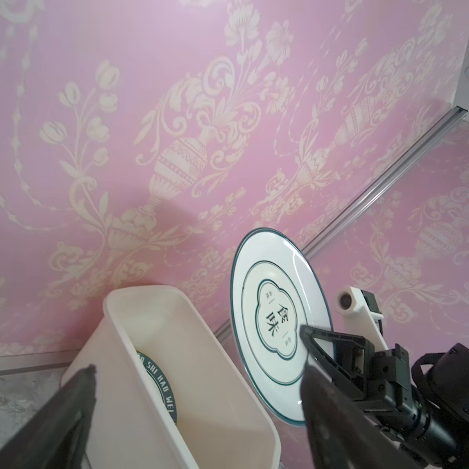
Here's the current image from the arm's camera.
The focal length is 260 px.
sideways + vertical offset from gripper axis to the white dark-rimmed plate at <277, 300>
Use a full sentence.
To center the white dark-rimmed plate at <277, 300> on the tool axis, the gripper moves 9.1 centimetres to the right and 10.8 centimetres down.

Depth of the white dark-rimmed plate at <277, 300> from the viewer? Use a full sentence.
The range from the camera to the white dark-rimmed plate at <277, 300> is 29.2 centimetres.

